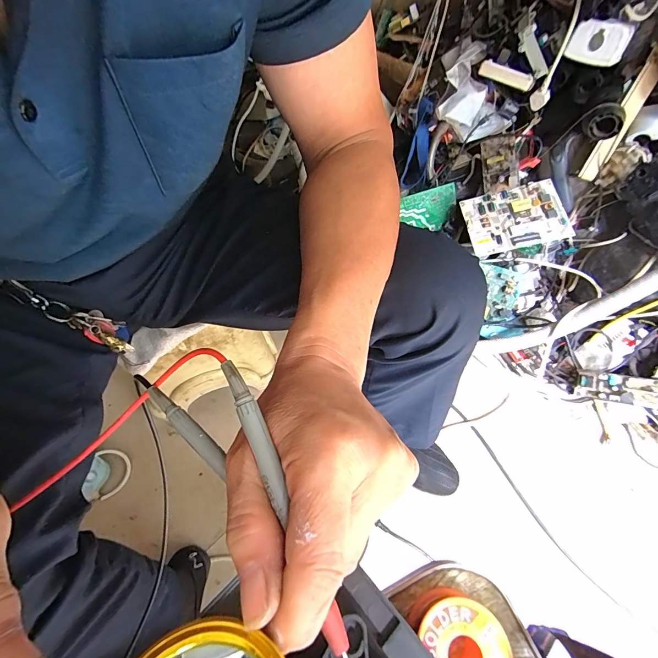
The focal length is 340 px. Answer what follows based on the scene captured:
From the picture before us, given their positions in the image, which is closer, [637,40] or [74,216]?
[74,216]

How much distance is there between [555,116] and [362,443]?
93.1 centimetres

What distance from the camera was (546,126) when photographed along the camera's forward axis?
2.532 ft

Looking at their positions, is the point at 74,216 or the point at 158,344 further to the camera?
the point at 158,344

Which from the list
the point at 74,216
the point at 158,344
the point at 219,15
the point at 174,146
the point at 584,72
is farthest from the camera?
the point at 584,72

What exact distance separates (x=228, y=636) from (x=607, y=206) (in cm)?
98.2

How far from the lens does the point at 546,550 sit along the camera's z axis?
0.65m

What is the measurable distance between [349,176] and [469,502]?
0.75 meters

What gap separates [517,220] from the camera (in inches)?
29.08

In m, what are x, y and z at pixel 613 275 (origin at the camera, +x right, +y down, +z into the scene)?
(0.606, -0.113, 0.722)

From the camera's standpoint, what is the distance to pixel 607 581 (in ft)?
2.00

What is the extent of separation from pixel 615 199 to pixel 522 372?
410 millimetres

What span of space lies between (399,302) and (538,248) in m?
0.62

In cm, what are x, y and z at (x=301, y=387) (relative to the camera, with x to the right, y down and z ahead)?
(-1.4, 3.0, 17.6)

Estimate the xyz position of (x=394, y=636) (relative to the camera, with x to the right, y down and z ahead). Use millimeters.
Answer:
(37, 173, 191)

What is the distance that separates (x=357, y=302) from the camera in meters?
0.24

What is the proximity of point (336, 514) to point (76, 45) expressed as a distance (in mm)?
280

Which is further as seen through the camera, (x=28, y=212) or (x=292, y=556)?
(x=28, y=212)

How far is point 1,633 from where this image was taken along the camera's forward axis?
12.0 cm

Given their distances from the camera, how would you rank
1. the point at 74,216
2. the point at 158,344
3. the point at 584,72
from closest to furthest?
the point at 74,216 < the point at 158,344 < the point at 584,72

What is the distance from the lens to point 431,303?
28.5 cm

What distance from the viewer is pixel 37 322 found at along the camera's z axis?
0.35 m

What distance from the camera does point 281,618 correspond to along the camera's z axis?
12.3 centimetres
